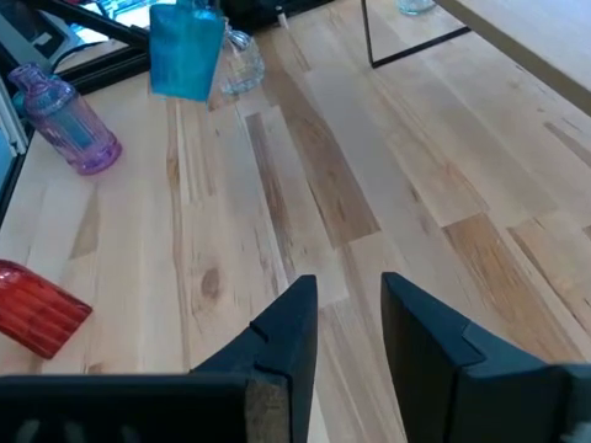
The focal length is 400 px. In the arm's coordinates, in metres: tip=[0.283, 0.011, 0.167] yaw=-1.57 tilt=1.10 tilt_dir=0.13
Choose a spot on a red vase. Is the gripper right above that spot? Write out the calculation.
Red vase: at (12, 299)
Spot straight below the gripper: (404, 442)
Error right in the image: about -0.277 m
Error up in the image: about 0.098 m
Image right, in the arm's axes = (cos(yaw), sin(yaw)) = (cos(-1.57), sin(-1.57)) = (0.001, -1.000)
Image up, in the arm's axes = (-sin(yaw), cos(yaw)) = (1.000, 0.001)
Move = error right * image right + error up * image up = -0.277 * (0.001, -1.000) + 0.098 * (1.000, 0.001) = (0.098, 0.277) m
Goal = tip + move = (0.283, 0.011) + (0.098, 0.277) = (0.381, 0.288) m
Distance to move = sqrt(0.098^2 + 0.277^2) = 0.294 m
Lined up (within 0.02 m)? 0.294 >= 0.02, so no
